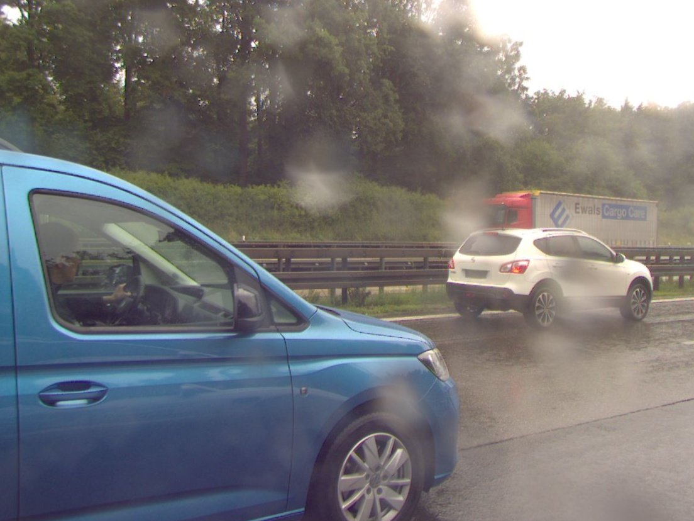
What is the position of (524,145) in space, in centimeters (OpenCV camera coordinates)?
(2267, -1421, 8093)

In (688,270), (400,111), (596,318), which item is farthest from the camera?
(400,111)

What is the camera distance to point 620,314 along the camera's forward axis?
11605mm

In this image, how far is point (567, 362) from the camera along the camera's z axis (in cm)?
1068

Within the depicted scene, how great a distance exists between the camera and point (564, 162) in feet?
255

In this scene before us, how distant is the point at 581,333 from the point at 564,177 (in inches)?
2784

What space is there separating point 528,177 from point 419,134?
25058 millimetres

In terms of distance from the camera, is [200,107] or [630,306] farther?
[200,107]

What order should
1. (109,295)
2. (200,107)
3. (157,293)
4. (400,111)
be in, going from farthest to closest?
(400,111)
(200,107)
(157,293)
(109,295)

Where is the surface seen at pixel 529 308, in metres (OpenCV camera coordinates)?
(2.85, 0.71, 10.05)

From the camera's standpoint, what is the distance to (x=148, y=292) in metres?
2.47

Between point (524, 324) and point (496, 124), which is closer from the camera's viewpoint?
point (524, 324)

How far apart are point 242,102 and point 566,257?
4151 centimetres

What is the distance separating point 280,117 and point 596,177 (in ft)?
145

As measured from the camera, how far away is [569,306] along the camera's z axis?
35.2 feet

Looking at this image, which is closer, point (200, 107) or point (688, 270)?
point (688, 270)

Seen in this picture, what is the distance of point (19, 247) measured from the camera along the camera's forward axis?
2.18 metres

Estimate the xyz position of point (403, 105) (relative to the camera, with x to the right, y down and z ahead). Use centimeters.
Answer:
(563, -1494, 6201)

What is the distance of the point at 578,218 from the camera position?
4151cm

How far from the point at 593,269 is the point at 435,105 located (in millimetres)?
53010

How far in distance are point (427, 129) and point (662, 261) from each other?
4070cm

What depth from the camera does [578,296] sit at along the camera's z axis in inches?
424

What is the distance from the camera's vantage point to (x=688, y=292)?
16.9 m
